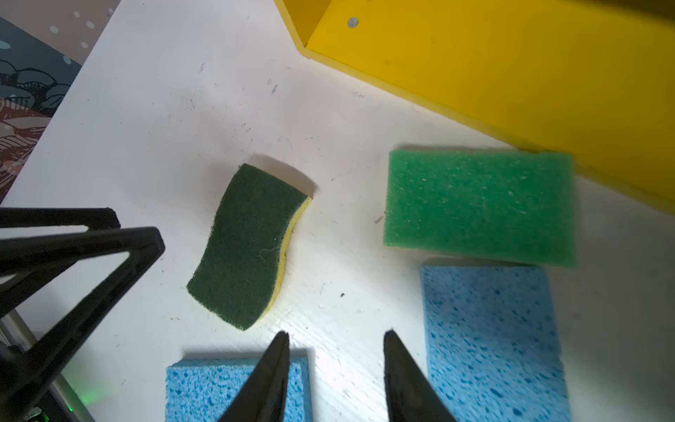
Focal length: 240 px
Query: I need the width of the green sponge. Use a full sentence.
Result: Measured across, the green sponge comes to 6.8 cm.
Query: Give me the range from the camera to the green sponge. Use a full sentence.
Result: The green sponge has a depth from the camera of 15.7 cm.
